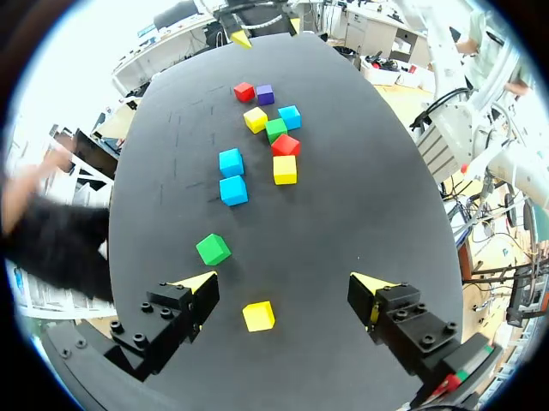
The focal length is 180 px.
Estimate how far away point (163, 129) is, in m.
0.329
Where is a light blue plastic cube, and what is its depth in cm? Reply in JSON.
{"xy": [290, 115], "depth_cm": 26.5}
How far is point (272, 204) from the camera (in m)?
0.255
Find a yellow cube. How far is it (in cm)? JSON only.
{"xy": [285, 169], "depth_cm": 23.5}
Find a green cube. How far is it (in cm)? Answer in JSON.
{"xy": [275, 128], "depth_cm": 25.9}
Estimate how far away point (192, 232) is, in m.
0.251
